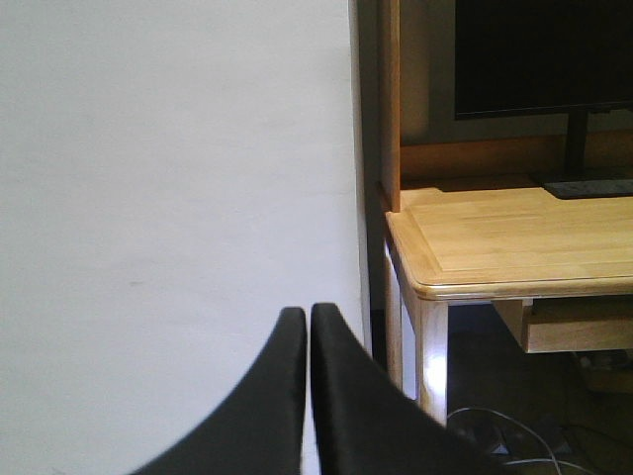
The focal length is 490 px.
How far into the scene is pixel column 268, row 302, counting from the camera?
Close to 96 cm.
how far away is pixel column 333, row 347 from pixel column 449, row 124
About 110 cm, straight-line.
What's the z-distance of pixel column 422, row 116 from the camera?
I'd estimate 112 cm.
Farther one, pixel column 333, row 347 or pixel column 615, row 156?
Pixel column 615, row 156, I'd say.
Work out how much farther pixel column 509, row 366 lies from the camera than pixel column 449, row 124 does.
Pixel column 509, row 366 sits 43 cm further back.
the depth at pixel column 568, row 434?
Around 129 cm.
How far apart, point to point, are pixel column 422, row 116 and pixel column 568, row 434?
About 91 cm.
